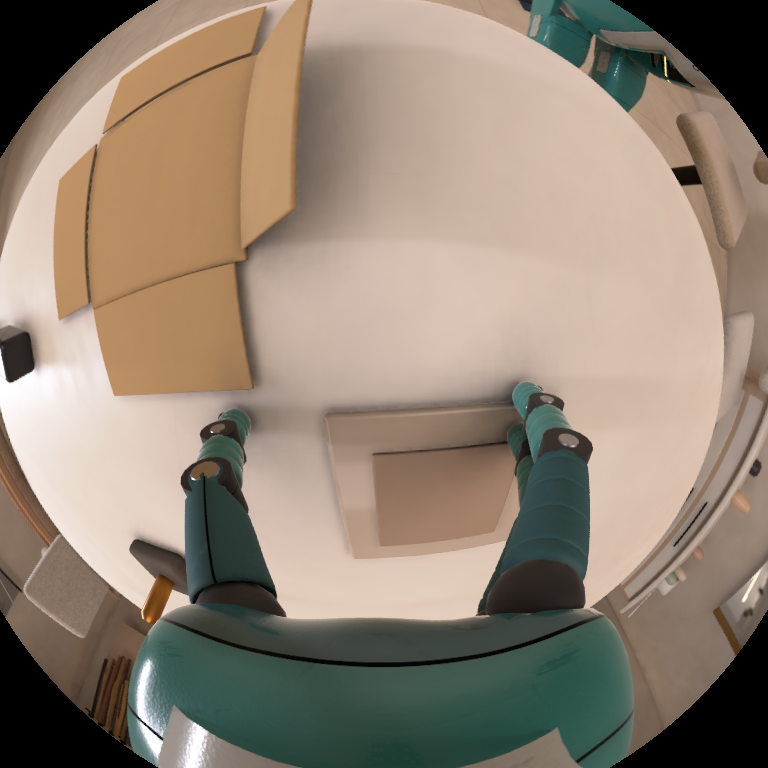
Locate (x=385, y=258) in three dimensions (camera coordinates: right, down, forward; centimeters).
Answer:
(0.1, -5.3, 10.4)

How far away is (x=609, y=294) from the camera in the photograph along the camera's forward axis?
11.0cm

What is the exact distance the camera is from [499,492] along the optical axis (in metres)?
0.148

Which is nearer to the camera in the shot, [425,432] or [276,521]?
[425,432]

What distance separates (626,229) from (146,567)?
547 mm

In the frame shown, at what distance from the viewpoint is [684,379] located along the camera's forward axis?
0.137 meters

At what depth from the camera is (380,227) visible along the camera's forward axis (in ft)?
0.324

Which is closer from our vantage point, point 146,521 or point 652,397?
point 652,397

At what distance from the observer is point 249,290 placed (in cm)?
10.6

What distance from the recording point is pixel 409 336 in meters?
0.118

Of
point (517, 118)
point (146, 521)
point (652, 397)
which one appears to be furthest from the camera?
point (146, 521)

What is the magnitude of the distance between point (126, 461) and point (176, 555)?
5.16 inches

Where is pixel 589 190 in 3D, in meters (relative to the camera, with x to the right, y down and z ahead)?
(0.111, -0.105, 0.087)

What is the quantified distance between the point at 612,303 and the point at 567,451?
4.63 inches

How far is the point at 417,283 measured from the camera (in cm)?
10.9

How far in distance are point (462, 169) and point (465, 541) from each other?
0.230m

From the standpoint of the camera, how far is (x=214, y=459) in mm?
80

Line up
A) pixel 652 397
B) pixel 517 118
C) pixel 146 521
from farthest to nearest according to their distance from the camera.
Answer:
pixel 146 521 → pixel 652 397 → pixel 517 118

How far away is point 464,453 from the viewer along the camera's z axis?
13.4 cm

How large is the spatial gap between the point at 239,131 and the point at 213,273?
0.238 feet

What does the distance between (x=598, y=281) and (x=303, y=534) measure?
25.1 cm

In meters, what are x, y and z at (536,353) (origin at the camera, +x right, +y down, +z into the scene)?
(0.079, -0.016, 0.123)

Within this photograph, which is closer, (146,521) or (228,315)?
(228,315)
